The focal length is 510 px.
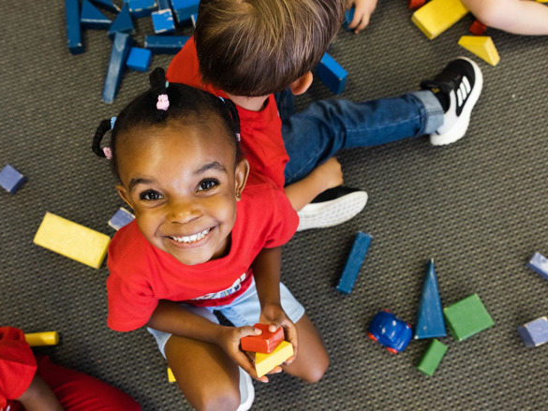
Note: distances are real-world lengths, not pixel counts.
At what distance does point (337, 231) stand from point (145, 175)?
24.2 inches

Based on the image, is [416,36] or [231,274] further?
[416,36]

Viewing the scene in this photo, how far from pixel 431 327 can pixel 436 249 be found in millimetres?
171

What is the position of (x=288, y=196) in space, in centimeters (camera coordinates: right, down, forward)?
(3, -2, 103)

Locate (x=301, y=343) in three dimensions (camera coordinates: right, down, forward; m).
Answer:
(0.05, 0.26, 0.97)

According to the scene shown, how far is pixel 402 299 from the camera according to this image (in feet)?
3.62

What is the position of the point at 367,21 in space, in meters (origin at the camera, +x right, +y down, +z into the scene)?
(0.22, -0.43, 1.19)

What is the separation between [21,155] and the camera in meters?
1.13

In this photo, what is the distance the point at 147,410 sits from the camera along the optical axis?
1038 mm

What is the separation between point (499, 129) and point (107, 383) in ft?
3.38

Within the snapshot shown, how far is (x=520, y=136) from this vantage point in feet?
3.85

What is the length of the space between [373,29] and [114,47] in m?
0.61

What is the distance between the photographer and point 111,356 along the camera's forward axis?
3.47 ft

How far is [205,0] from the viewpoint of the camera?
708 millimetres

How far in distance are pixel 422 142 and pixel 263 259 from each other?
0.51 metres

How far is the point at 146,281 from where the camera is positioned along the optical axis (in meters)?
0.77

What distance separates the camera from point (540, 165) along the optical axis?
3.81ft

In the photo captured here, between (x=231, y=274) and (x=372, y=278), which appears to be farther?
(x=372, y=278)

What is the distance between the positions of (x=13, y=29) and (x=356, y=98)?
84cm

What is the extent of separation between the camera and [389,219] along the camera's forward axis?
3.73 ft
